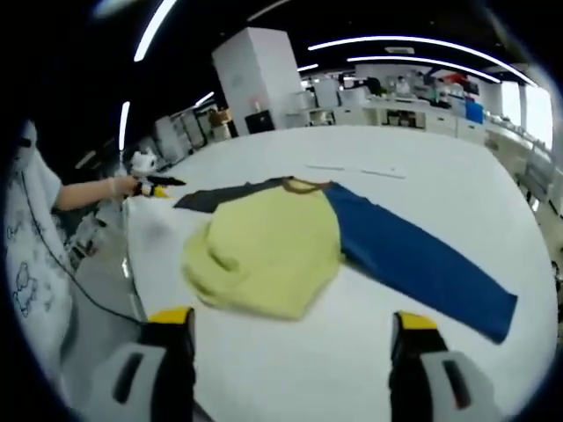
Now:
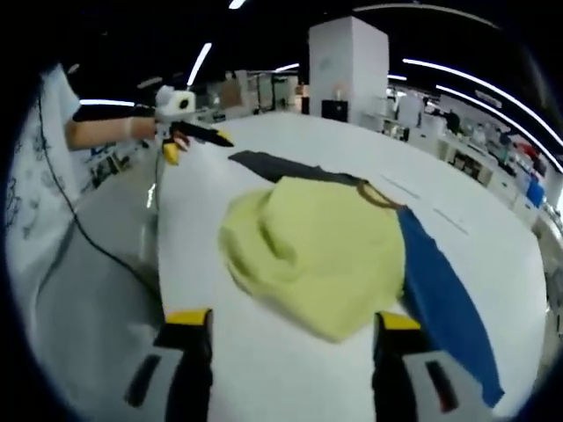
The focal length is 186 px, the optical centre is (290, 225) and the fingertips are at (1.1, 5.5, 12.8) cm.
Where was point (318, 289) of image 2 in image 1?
[262, 282]
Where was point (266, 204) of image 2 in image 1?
[208, 233]
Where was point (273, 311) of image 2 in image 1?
[238, 314]
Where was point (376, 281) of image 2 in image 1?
[316, 256]
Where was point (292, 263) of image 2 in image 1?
[237, 270]
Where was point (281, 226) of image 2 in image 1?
[222, 245]
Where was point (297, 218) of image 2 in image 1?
[236, 234]
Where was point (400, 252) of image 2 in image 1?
[334, 223]
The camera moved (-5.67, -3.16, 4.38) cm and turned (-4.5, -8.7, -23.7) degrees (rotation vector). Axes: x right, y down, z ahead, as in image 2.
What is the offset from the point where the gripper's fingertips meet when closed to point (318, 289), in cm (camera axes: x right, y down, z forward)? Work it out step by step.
Match in image 1: (262, 282)
Lens distortion: too large to triangulate
Estimated depth ≈ 20.4 cm
Right of the camera ≈ 3.2 cm
Down from the camera ≈ 7.4 cm
Offset = (right, down, depth) − fingertips = (3.2, 7.4, 20.4) − (1.1, 5.5, 12.8) = (2.1, 1.9, 7.6) cm
Between the fingers? no
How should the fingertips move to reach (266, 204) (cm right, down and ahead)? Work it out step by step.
Match in image 1: (208, 233)
Lens distortion: too large to triangulate
Estimated depth ≈ 33.9 cm
Right of the camera ≈ -4.5 cm
Down from the camera ≈ -4.0 cm
Offset = (right, down, depth) − fingertips = (-4.5, -4.0, 33.9) − (1.1, 5.5, 12.8) = (-5.6, -9.5, 21.1) cm
Between the fingers? no
